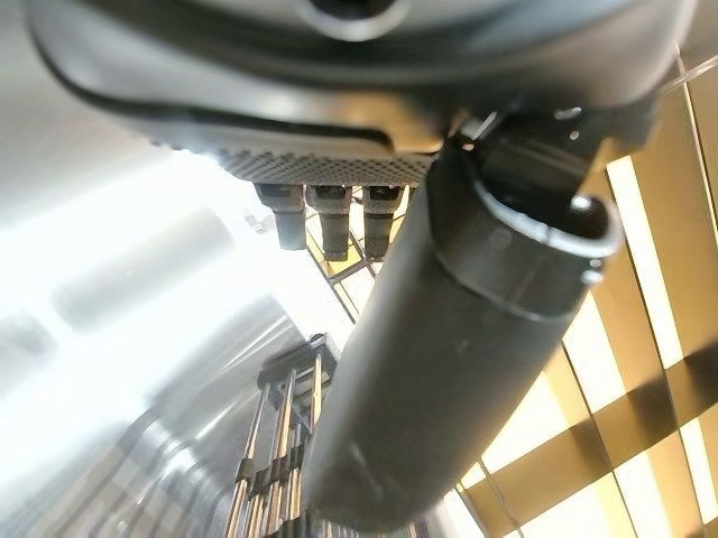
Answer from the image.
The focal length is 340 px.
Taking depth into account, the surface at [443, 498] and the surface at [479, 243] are 5.0 cm apart.
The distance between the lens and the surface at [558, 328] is 5.3 cm.
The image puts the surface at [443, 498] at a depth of 6.6 cm.
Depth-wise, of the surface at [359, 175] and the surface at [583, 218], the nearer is the surface at [583, 218].
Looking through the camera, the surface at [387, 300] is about 5.7 cm away.
